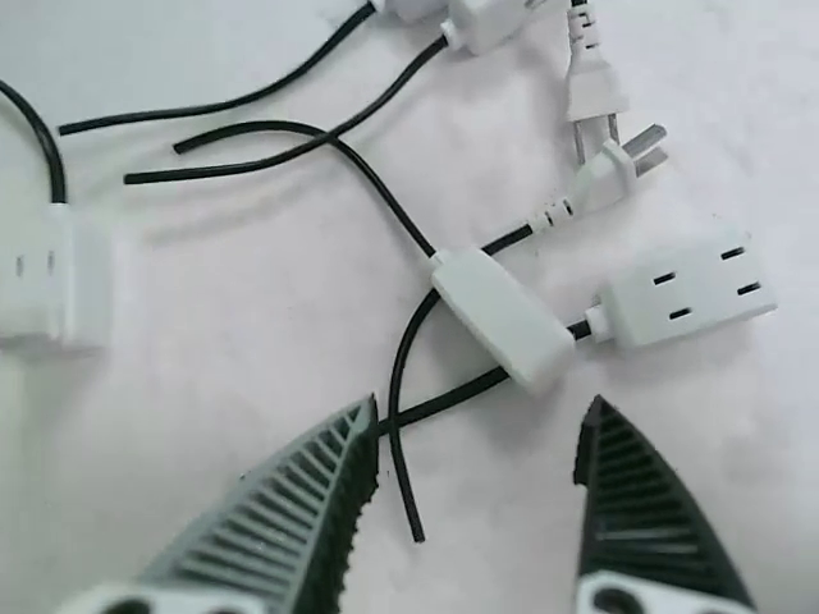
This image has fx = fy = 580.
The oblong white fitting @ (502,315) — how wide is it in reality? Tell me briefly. About 0.023 m.
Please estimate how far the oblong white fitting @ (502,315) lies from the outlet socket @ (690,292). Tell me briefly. 0.059 m
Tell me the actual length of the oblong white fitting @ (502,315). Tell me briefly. My estimate is 0.054 m.
